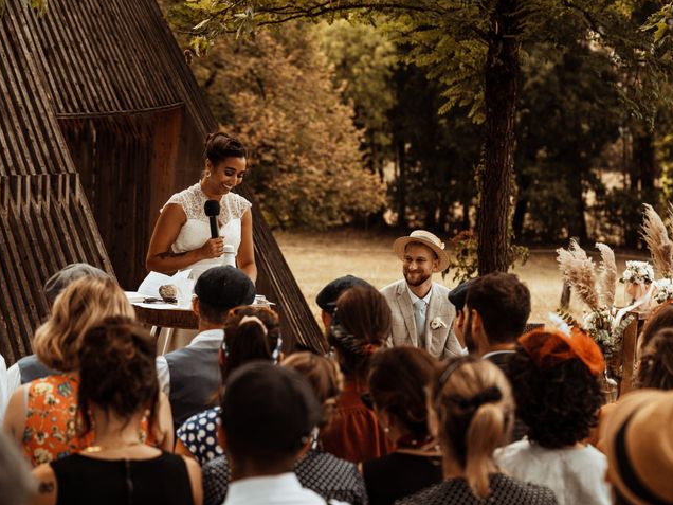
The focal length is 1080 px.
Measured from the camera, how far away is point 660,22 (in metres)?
7.09

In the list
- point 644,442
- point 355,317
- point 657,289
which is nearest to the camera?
point 644,442

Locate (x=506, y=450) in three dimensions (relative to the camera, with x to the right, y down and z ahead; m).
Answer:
(0.61, 0.71, 3.86)

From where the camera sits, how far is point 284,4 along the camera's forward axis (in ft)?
34.3

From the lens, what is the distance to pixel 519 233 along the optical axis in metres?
41.1

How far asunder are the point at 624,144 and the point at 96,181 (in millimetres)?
33895

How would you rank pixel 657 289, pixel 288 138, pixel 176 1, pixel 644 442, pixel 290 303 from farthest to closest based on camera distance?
pixel 288 138 → pixel 176 1 → pixel 290 303 → pixel 657 289 → pixel 644 442

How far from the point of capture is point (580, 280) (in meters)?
8.23

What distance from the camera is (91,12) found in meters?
10.1

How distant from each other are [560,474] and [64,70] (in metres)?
7.06

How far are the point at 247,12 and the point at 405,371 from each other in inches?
165

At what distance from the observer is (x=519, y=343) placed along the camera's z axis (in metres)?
4.01

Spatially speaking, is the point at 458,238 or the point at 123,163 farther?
the point at 458,238

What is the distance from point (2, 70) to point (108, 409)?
5.49 m

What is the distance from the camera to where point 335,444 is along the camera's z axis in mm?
4297

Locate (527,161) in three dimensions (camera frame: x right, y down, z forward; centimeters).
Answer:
(698, -332, 3947)

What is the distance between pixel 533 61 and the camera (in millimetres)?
36341

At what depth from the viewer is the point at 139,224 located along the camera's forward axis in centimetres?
1077

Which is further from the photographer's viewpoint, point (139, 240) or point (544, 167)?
point (544, 167)

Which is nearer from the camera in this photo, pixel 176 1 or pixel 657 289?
pixel 657 289

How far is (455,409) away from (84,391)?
1.17 metres

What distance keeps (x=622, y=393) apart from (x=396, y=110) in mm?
35948

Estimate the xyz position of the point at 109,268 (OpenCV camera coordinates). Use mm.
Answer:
(-1690, 118, 8047)
